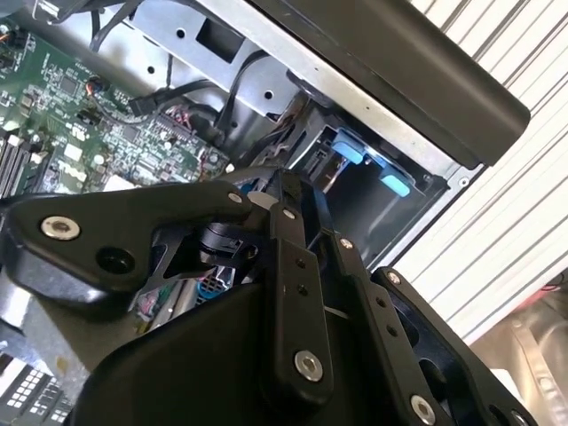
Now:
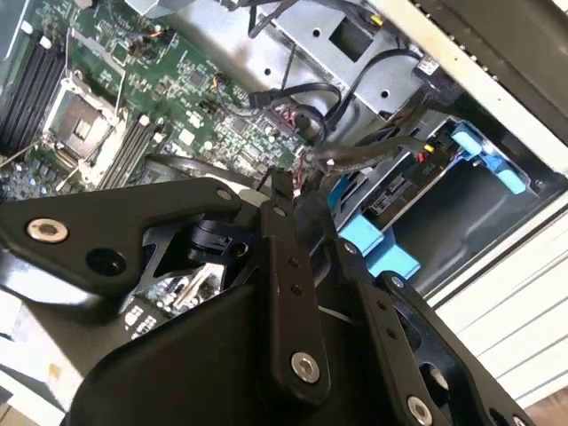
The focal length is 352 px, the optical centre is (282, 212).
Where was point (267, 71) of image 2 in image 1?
[150, 69]
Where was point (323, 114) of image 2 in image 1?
[220, 110]
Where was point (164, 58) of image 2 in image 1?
[23, 64]
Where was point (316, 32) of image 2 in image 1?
[180, 32]
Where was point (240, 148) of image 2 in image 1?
[136, 158]
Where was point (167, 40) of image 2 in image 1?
[20, 43]
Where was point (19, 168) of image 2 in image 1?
out of view
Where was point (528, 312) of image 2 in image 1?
[447, 276]
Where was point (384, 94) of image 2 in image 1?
[268, 95]
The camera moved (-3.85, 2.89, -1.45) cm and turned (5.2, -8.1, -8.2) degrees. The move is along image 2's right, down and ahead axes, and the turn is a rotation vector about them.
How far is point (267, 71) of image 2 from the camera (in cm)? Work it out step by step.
Match in image 1: (150, 69)
Lens distortion: small
Corrected for the turn = (150, 69) rotated by (-5.2, 8.1, 8.2) degrees = (225, 97)
Parallax in x = 225 - 267 = -42 px
Pixels from centre = 225 - 282 = -57 px
Depth = (focal length * move right - pixels from centre * move ahead) / parallax = (352 * (-3.85) - (-57) * (-1.45)) / (-42) = (-1355.2 - 82.65) / (-42) = -1437.85 / (-42) = 34.2 cm
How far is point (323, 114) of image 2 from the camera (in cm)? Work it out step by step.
Match in image 1: (220, 110)
Lens distortion: small
Corrected for the turn = (220, 110) rotated by (-5.2, 8.1, 8.2) degrees = (283, 141)
Parallax in x = 283 - 323 = -40 px
Pixels from centre = 283 - 282 = 1 px
Depth = (focal length * move right - pixels from centre * move ahead) / parallax = (352 * (-3.85) - 1 * (-1.45)) / (-40) = (-1355.2 - (-1.45)) / (-40) = -1353.75 / (-40) = 33.8 cm
